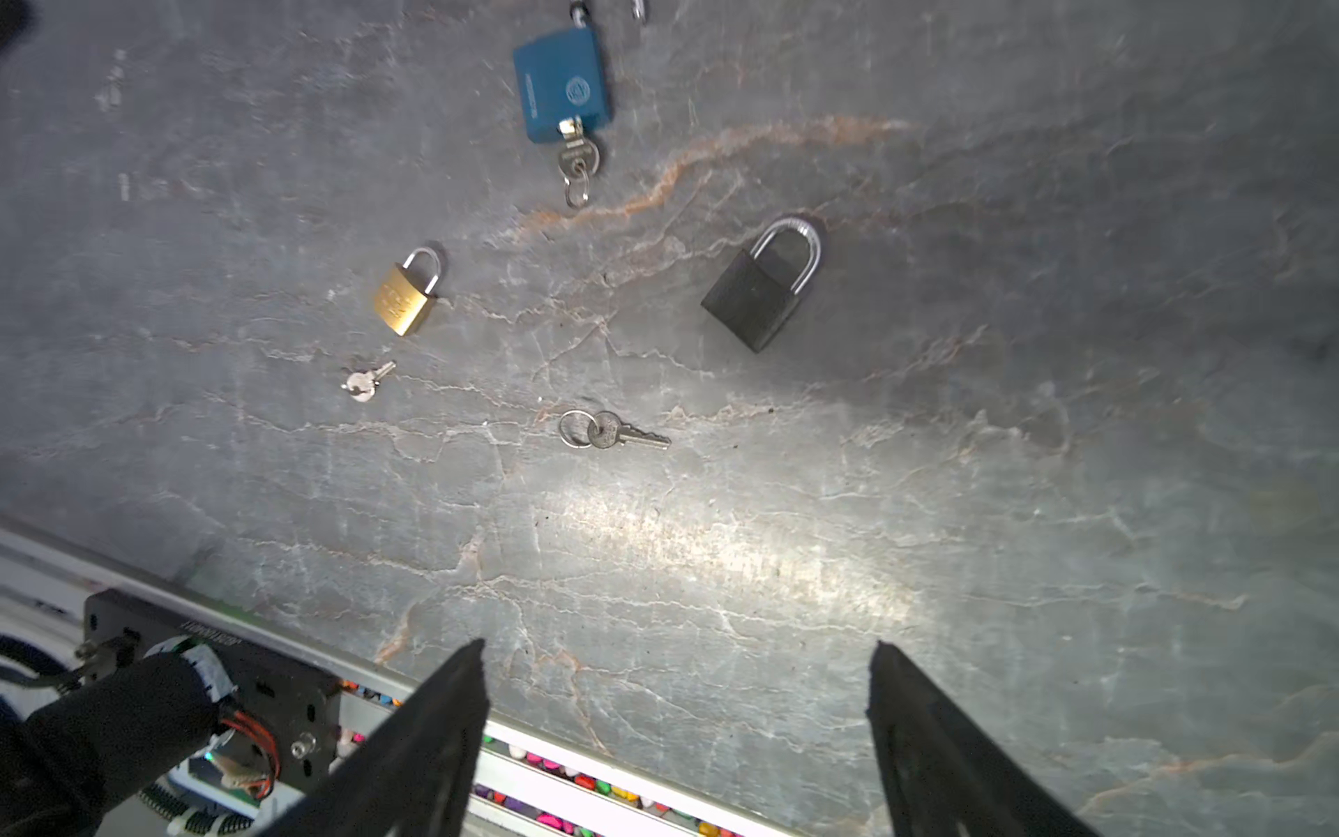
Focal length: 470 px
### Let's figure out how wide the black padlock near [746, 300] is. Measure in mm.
Around 30mm.

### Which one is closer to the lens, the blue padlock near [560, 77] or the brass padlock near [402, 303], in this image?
The blue padlock.

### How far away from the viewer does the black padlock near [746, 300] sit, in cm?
Around 19.3cm.

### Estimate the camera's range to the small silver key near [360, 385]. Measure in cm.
Around 25.6cm.

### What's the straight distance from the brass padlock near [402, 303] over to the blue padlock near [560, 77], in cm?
Around 12.6cm.

